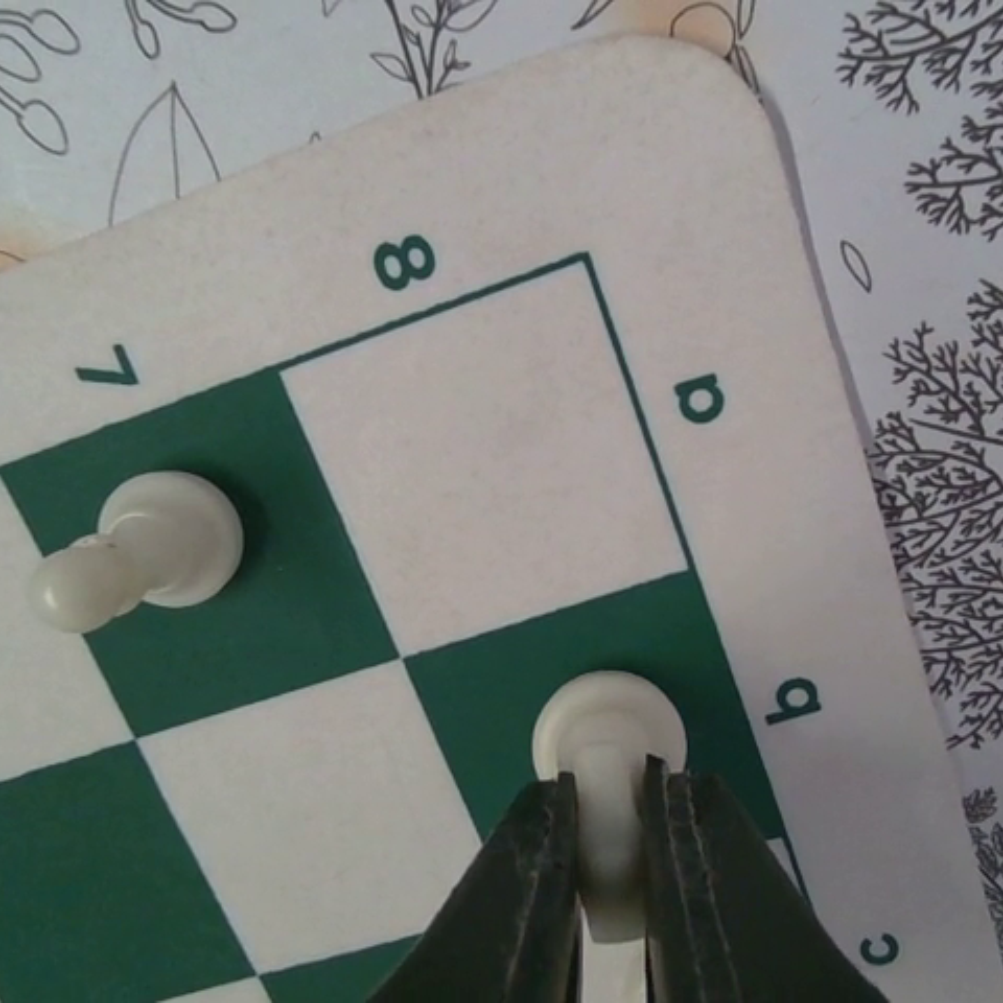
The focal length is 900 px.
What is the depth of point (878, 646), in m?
0.105
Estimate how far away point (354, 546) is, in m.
0.105
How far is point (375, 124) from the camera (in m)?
0.094
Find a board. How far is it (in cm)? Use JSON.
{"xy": [460, 333], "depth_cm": 9.9}
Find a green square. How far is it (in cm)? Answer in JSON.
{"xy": [55, 857], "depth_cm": 11.8}
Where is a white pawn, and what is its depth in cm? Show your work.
Location: (159, 558)
Endpoints: (31, 575), (240, 520)
Span in the image = √((240 − 31)² + (575 − 520)²) = 216 px
Physical span ≈ 2.2 cm
Depth = focal length × physical span / span in the image = 900 × 2.2 / 216 = 9.2 cm
